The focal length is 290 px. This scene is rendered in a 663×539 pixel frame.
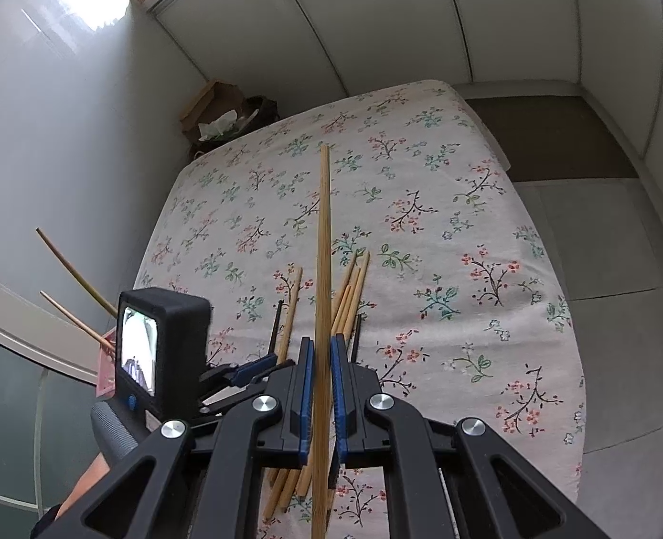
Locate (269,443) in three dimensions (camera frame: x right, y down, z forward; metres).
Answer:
(-0.015, 0.044, 0.064)

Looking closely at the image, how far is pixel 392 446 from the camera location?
0.062 metres

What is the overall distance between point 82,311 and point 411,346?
0.598 meters

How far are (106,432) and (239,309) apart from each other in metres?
0.216

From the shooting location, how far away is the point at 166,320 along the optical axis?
0.125 metres

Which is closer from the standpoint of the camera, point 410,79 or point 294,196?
point 294,196

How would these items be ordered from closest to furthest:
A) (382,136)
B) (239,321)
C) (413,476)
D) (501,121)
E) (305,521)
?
(413,476), (305,521), (239,321), (382,136), (501,121)

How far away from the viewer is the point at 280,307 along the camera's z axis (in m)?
0.305

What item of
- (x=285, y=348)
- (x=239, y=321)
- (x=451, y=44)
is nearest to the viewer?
(x=285, y=348)

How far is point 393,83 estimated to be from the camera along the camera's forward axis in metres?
0.753

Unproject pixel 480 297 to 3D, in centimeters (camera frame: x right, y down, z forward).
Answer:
(12.6, 2.3, 22.6)

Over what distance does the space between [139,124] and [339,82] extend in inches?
23.12

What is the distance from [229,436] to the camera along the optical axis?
61 mm

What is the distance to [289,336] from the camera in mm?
284

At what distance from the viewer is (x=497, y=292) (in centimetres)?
22.0

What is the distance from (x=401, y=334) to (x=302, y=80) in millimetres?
847

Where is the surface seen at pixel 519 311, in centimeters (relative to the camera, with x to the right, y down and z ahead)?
(15.6, 3.4, 20.6)

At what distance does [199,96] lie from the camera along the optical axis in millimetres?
665

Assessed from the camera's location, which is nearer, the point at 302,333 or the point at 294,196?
the point at 302,333

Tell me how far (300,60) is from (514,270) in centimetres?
82.7

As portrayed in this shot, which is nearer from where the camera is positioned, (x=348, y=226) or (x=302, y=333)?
(x=302, y=333)

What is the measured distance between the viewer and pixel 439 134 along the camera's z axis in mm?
326

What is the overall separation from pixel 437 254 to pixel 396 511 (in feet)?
0.789
